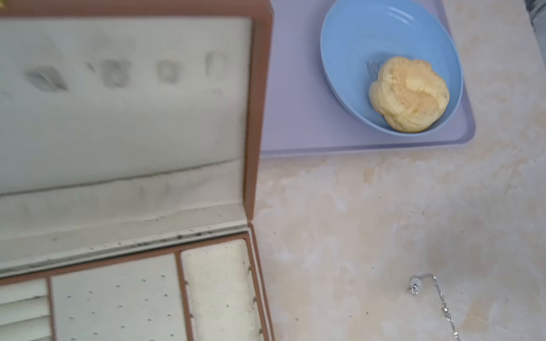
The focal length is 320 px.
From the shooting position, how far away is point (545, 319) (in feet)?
1.216

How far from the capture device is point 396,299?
338 millimetres

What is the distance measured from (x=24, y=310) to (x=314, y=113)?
1.064 feet

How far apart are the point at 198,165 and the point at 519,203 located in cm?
43.5

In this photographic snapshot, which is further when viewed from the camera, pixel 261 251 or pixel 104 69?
pixel 261 251

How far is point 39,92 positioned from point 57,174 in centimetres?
6.4

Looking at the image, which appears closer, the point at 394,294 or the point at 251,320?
the point at 251,320

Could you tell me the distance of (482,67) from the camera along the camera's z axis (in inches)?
19.27

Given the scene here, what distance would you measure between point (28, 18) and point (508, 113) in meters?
0.557

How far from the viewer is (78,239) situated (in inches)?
9.55

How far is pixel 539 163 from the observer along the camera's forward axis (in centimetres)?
45.4

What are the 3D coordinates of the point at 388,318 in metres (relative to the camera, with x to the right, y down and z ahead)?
(0.128, 0.153, 0.329)

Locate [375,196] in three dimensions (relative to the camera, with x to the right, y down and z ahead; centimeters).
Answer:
(12.4, 3.1, 37.5)

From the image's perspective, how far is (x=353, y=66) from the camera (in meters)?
0.428

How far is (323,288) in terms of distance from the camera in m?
0.325

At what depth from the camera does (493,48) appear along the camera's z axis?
0.510 m

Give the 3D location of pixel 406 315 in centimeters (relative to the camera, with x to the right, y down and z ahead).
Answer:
(15.0, 15.2, 33.4)

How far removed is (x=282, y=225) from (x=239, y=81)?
182 millimetres

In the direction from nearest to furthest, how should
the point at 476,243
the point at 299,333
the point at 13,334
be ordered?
the point at 13,334 < the point at 299,333 < the point at 476,243

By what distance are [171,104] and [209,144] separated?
42 mm

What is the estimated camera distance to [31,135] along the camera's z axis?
18.4 centimetres

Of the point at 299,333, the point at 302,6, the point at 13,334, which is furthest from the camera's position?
the point at 302,6

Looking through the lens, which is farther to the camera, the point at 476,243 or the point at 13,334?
the point at 476,243
